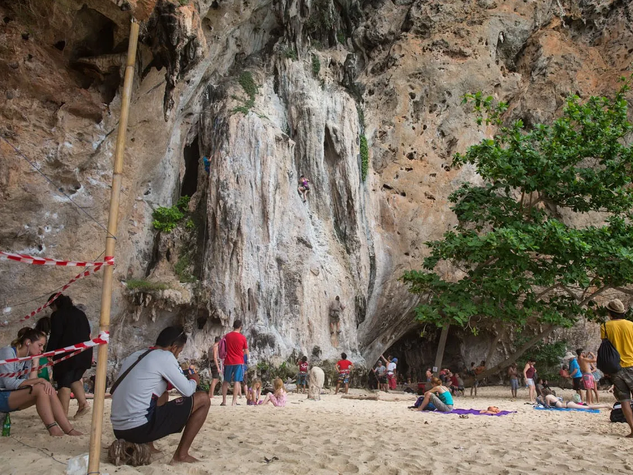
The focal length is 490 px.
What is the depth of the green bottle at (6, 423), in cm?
446.1
